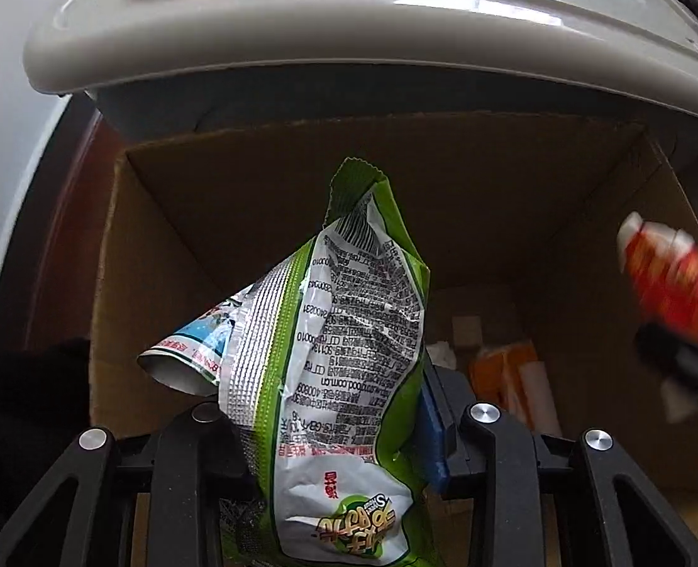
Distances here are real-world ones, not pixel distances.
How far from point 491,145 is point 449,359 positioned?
254 millimetres

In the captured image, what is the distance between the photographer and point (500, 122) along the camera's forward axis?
20.0cm

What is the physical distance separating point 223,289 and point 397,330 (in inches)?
12.77

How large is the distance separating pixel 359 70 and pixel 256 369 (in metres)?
0.176

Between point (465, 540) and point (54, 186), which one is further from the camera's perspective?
point (54, 186)

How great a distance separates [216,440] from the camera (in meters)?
0.073

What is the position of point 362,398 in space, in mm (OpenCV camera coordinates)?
(3, 25, 82)

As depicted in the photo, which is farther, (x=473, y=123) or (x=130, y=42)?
(x=473, y=123)

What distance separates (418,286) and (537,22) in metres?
0.176

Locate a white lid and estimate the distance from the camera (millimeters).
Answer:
[345, 16], 148 millimeters

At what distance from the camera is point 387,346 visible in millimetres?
86

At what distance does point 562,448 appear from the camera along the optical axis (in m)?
0.073

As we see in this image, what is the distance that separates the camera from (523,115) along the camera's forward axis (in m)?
0.196

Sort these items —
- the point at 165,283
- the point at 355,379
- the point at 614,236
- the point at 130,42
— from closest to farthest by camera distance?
the point at 355,379, the point at 130,42, the point at 165,283, the point at 614,236

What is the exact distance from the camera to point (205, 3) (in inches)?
5.79

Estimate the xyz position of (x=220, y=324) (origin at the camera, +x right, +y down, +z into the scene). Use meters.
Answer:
(-0.029, 0.009, 0.083)

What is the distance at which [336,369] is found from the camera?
0.267ft

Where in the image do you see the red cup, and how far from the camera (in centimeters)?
[678,293], 10.4 centimeters

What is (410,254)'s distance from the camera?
9.0cm

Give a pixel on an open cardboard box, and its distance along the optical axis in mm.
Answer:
(144, 280), 200 mm
